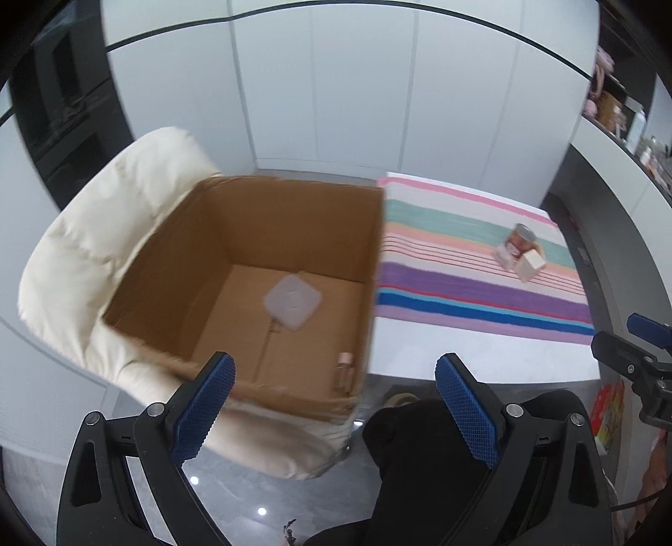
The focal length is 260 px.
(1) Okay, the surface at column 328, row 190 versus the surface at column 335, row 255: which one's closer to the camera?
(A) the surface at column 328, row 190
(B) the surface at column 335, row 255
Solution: (A)
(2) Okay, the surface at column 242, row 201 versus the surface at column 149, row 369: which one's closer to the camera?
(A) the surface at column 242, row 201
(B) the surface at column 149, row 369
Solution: (B)
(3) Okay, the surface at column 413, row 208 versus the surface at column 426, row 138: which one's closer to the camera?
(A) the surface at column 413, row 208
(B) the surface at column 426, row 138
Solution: (A)
